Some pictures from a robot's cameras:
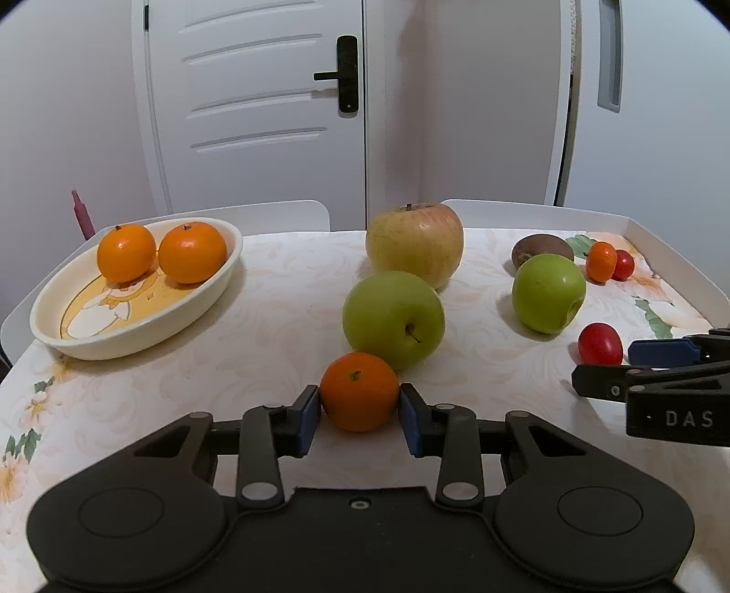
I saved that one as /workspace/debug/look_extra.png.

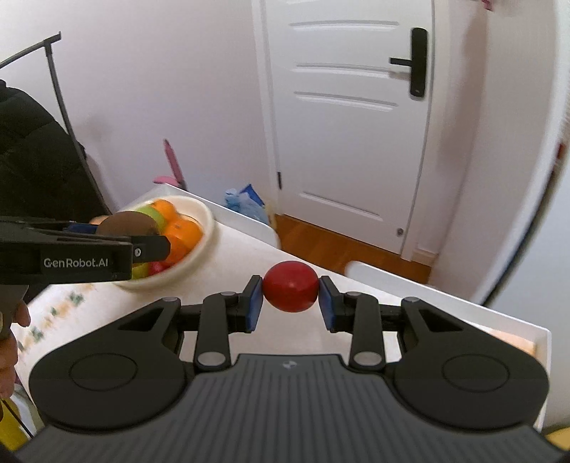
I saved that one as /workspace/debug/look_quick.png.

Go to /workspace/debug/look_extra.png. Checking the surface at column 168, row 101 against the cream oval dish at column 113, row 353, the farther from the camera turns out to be the surface at column 168, row 101.
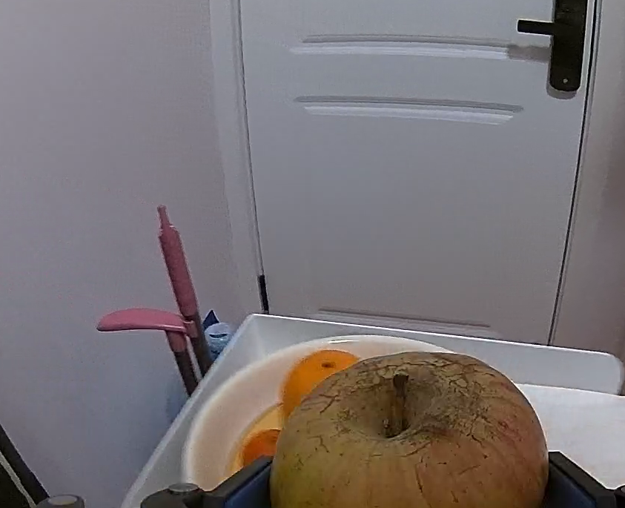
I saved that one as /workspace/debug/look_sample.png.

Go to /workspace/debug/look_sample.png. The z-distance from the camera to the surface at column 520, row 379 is 14.3 inches.
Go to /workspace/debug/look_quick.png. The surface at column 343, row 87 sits 40.7 inches from the camera.
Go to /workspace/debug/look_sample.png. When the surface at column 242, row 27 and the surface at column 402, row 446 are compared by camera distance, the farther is the surface at column 242, row 27.
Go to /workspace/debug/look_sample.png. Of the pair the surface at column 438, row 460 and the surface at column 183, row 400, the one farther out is the surface at column 183, row 400.
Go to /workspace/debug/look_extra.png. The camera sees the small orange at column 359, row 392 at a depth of 5.4 inches.
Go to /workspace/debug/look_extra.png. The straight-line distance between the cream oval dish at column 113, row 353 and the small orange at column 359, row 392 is 6.4 inches.
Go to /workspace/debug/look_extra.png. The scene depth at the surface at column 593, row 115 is 12.5 inches.
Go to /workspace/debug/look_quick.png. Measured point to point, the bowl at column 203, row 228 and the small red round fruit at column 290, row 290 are 11.7 inches apart.
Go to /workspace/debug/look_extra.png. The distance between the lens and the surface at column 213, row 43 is 31.3 inches.
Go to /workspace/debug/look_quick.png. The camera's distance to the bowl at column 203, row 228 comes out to 15.5 inches.
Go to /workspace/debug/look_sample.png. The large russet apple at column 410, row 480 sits 4.1 inches from the camera.
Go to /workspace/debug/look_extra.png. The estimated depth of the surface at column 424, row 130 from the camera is 39.7 inches.
